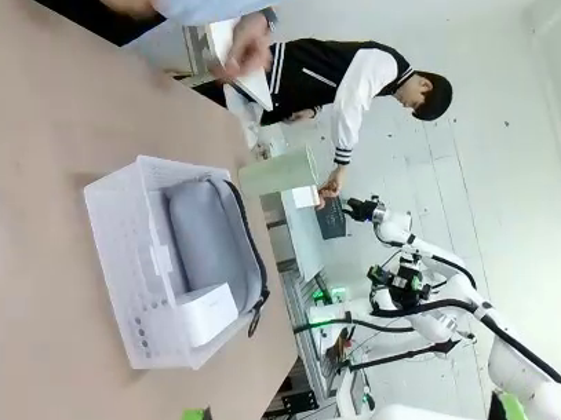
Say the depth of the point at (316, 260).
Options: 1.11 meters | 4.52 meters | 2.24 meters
2.24 meters

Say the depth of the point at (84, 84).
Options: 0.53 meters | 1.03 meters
0.53 meters

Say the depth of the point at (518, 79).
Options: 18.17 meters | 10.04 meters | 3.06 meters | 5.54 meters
3.06 meters

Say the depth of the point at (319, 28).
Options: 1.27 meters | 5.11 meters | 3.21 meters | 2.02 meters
3.21 meters

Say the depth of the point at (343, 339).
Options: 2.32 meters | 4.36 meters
2.32 meters

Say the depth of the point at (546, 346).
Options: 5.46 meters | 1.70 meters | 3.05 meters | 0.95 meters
3.05 meters

